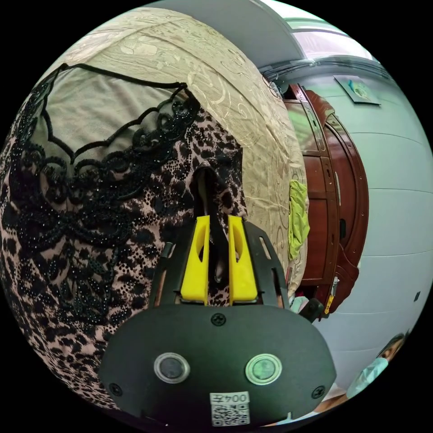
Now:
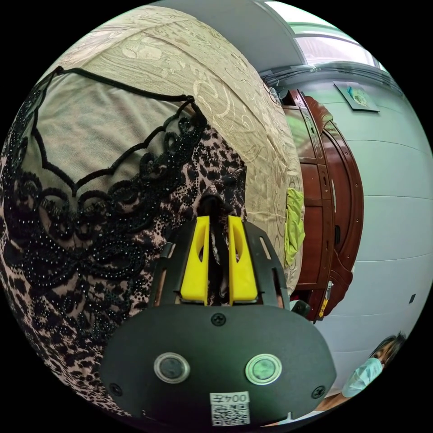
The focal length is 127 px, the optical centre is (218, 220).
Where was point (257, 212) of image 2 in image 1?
[256, 198]
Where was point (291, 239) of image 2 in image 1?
[295, 232]
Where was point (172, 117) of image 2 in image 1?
[166, 101]
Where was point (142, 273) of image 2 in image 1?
[128, 242]
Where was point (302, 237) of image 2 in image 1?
[307, 231]
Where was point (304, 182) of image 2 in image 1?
[307, 174]
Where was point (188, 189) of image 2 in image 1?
[180, 164]
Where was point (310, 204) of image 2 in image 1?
[314, 197]
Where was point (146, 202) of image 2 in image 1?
[137, 172]
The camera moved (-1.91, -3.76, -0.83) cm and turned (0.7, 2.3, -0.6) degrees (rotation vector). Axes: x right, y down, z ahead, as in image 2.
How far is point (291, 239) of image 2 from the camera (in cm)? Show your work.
In image 1: (295, 232)
Lens distortion: too large to triangulate
Estimated depth ≈ 77.4 cm
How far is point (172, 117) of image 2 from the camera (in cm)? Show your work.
In image 1: (166, 101)
Lens distortion: too large to triangulate
Estimated depth ≈ 15.3 cm
